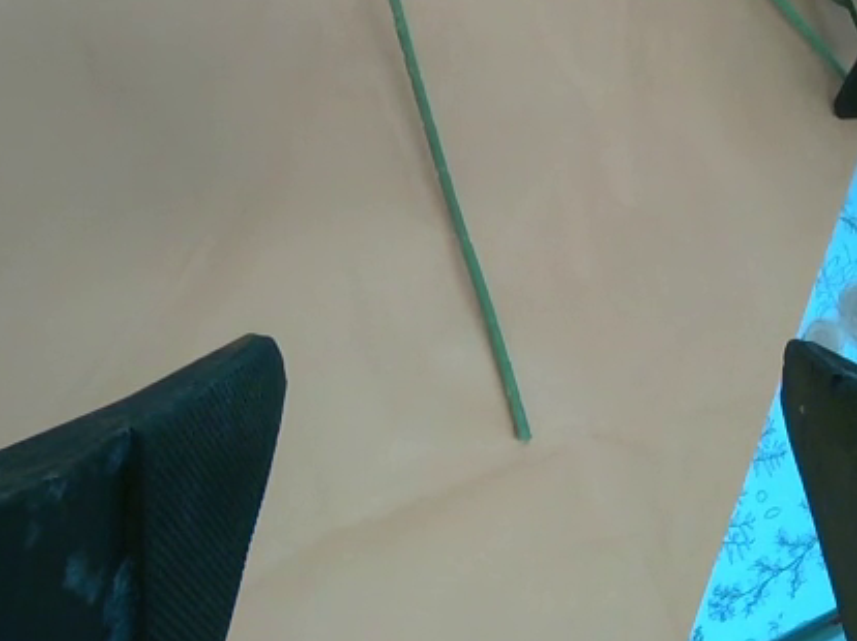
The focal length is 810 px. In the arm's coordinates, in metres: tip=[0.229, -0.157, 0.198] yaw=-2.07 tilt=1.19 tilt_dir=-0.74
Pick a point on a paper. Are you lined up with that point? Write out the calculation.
Paper: pixel (145, 145)
Spot straight below the gripper: (285, 407)
Error right in the picture ≈ -0.060 m
Error up in the picture ≈ 0.093 m
Picture right, in the arm's axes = (cos(yaw), sin(yaw)) = (cos(-2.07), sin(-2.07)) = (-0.479, -0.878)
Picture up, in the arm's axes = (-sin(yaw), cos(yaw)) = (0.878, -0.479)
Move = error right · picture right + error up · picture up = -0.060 · (-0.479, -0.878) + 0.093 · (0.878, -0.479) = (0.110, 0.008) m
New position = tip + move = (0.229, -0.157) + (0.110, 0.008) = (0.339, -0.149) m
Distance to move = √(0.110² + 0.008²) = 0.110 m
Lined up (within 0.02 m)? 0.110 ≥ 0.02, so no
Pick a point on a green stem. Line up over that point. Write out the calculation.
Green stem: pixel (491, 323)
Spot straight below the gripper: (285, 407)
Error right in the picture ≈ 0.085 m
Error up in the picture ≈ 0.038 m
Picture right, in the arm's axes = (cos(yaw), sin(yaw)) = (cos(-2.07), sin(-2.07)) = (-0.479, -0.878)
Picture up, in the arm's axes = (-sin(yaw), cos(yaw)) = (0.878, -0.479)
Move = error right · picture right + error up · picture up = 0.085 · (-0.479, -0.878) + 0.038 · (0.878, -0.479) = (-0.007, -0.093) m
New position = tip + move = (0.229, -0.157) + (-0.007, -0.093) = (0.222, -0.250) m
Distance to move = √((-0.007)² + (-0.093)²) = 0.093 m
Lined up already (within 0.02 m)? 0.093 ≥ 0.02, so no
